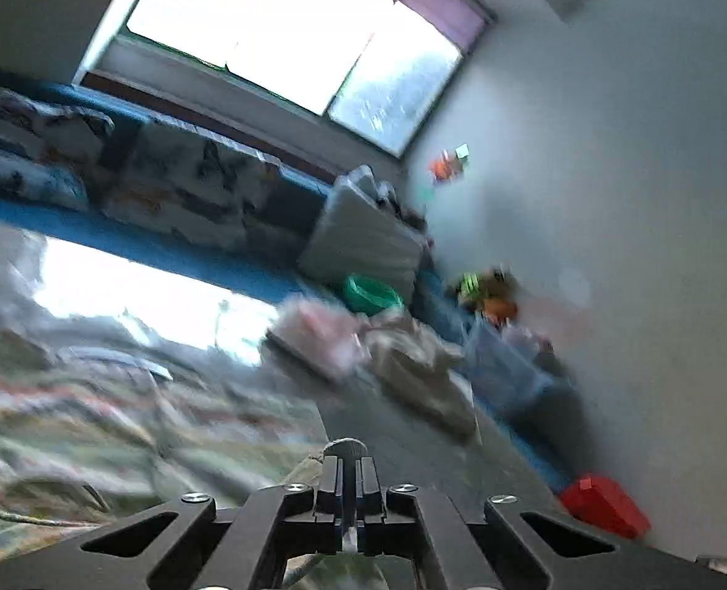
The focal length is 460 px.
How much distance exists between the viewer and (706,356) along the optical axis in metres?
1.345

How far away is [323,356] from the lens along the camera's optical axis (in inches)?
22.59

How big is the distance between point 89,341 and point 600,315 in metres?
1.878

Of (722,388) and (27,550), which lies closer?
(27,550)

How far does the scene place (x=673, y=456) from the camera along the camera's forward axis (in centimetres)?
132.5

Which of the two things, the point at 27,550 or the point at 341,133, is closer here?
the point at 27,550

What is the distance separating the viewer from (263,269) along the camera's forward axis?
1.872 m

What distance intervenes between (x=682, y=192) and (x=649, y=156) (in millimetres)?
250

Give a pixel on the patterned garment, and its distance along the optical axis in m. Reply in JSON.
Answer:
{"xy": [112, 417], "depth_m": 0.324}

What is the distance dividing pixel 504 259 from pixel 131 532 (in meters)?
2.332

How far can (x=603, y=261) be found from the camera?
182.1cm

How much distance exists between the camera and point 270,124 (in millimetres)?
2539

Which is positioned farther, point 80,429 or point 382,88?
point 382,88

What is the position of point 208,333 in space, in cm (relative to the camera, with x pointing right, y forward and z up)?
(-18.6, 52.8, -4.4)

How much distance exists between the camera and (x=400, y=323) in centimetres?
76.5

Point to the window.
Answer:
[284,34]

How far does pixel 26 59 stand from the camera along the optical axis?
1.336 meters

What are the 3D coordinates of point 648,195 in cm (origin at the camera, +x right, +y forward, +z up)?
(124.8, 171.0, 47.9)

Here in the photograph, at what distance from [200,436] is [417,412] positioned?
35.2cm
